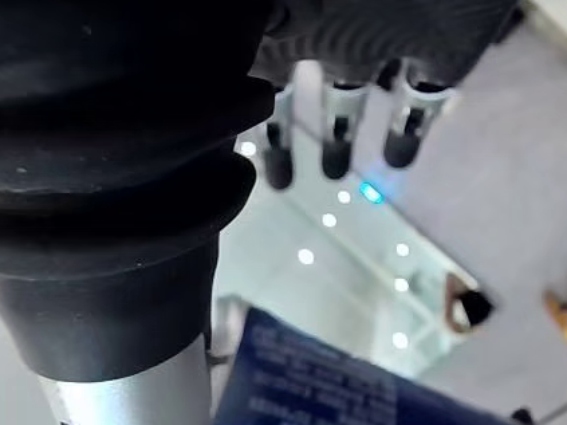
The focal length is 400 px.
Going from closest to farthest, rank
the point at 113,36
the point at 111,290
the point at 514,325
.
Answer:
the point at 113,36 → the point at 111,290 → the point at 514,325

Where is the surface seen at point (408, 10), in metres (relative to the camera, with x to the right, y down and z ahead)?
(0.023, -0.037, 0.071)

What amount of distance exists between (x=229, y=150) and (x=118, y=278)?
0.029 m

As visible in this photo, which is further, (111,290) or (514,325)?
(514,325)

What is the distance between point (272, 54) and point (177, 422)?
0.261 feet

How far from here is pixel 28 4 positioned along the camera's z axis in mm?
41

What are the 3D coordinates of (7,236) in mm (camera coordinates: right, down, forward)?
(-38, 3, 60)

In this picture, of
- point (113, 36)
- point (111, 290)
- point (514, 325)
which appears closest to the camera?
point (113, 36)

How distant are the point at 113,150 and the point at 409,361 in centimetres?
84.7

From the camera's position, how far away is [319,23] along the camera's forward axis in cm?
7.2

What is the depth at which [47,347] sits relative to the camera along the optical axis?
3.09 inches

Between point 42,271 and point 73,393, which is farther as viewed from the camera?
point 73,393

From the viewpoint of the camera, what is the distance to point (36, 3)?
0.041 m

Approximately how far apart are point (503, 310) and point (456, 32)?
74.1cm

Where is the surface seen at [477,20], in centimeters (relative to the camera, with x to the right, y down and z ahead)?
(3.7, -3.6, 7.3)

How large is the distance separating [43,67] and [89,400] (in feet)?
0.226

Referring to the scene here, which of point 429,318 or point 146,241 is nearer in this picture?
point 146,241

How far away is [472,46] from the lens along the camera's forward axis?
8.3 cm

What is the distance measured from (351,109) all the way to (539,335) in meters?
0.742

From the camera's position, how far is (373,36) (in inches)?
3.18

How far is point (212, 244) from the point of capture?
3.07 inches

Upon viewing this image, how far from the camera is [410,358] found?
2.589 ft

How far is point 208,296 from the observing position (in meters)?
0.088
